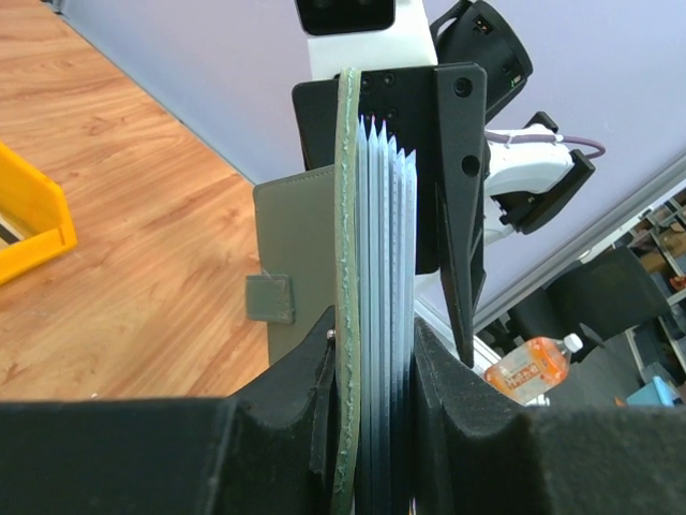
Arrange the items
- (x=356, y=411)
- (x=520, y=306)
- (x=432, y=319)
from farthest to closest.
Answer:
1. (x=520, y=306)
2. (x=432, y=319)
3. (x=356, y=411)

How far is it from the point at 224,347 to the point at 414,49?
0.494m

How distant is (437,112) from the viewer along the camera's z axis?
0.629ft

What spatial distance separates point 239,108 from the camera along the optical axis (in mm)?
911

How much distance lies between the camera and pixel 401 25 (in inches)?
7.89

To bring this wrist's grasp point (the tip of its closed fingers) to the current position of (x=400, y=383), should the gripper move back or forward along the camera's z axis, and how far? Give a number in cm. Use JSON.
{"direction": "back", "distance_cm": 4.6}

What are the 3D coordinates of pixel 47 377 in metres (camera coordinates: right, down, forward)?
(-0.282, 0.115, 0.465)

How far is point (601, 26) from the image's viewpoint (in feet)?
2.173

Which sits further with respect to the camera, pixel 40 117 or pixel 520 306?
pixel 520 306

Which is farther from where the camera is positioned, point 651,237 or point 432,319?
point 651,237

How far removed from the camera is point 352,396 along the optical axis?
3.82 inches

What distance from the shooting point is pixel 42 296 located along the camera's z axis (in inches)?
20.19

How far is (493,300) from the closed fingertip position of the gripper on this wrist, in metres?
0.833

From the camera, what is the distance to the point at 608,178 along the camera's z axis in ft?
2.482

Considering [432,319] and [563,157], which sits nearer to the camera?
[563,157]

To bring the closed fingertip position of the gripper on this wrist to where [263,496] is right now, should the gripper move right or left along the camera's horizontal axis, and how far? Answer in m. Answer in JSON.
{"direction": "left", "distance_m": 0.021}

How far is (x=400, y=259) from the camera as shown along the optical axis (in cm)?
10.5

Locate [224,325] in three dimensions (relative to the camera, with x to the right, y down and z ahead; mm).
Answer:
(-156, 91, 634)

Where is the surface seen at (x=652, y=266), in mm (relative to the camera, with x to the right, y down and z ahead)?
(3699, 108, 5190)

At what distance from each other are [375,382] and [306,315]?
3.11 inches

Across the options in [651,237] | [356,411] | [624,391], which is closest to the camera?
[356,411]

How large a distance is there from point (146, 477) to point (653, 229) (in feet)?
22.286

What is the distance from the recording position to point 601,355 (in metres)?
4.034

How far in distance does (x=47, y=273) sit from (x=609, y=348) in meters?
4.892

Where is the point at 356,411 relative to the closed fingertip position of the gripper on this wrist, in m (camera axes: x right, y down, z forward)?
(-0.010, 0.012, -0.051)

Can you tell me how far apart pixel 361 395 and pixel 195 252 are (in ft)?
2.045

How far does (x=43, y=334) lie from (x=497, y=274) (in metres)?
0.734
